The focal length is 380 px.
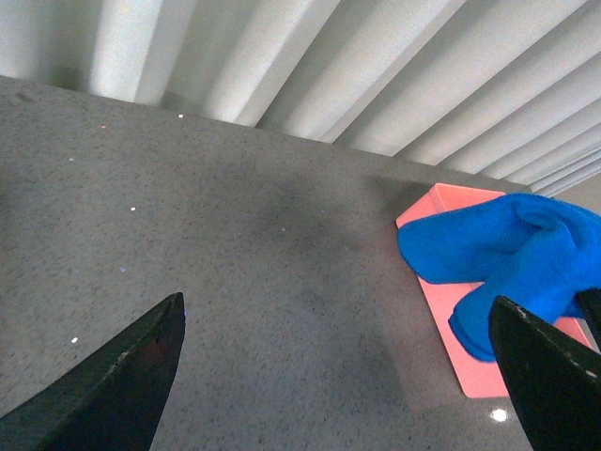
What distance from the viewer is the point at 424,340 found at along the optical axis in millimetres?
551

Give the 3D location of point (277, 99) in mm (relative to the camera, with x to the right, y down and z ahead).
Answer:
(-37, -215, 611)

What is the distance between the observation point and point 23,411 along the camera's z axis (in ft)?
0.20

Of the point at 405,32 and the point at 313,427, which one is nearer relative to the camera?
the point at 313,427

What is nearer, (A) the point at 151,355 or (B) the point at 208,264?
(A) the point at 151,355

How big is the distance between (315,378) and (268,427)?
0.259ft

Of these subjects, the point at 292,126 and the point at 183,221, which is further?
the point at 292,126

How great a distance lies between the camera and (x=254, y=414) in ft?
1.22

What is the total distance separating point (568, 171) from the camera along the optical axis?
1012 millimetres

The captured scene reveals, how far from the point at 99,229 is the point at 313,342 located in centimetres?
26.9

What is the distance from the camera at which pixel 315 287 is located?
494 millimetres

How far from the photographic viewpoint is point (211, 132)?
0.54 metres

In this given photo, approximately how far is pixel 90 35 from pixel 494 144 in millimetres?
813

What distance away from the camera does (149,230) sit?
411 millimetres

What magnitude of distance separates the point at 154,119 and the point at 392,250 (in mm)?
411

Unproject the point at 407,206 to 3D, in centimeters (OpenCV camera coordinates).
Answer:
(20.3, -4.7, 71.2)

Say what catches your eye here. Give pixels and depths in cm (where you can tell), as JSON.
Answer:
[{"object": "bin", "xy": [441, 305], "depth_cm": 57.1}, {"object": "towel", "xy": [507, 255]}]

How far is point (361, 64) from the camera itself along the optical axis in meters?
0.52
